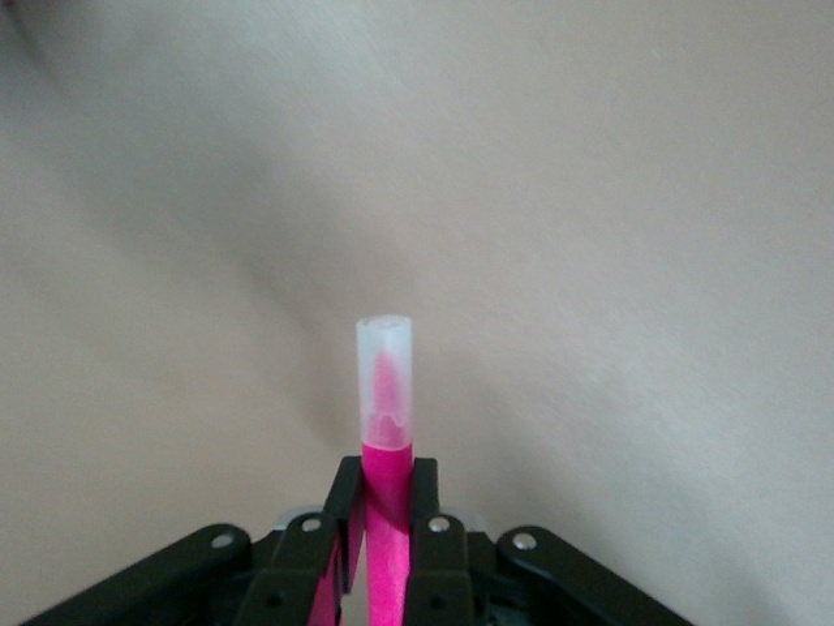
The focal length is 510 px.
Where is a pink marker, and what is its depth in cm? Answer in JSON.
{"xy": [383, 338], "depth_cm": 13.6}
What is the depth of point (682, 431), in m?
0.286
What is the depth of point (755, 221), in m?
0.261
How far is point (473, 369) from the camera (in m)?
0.287
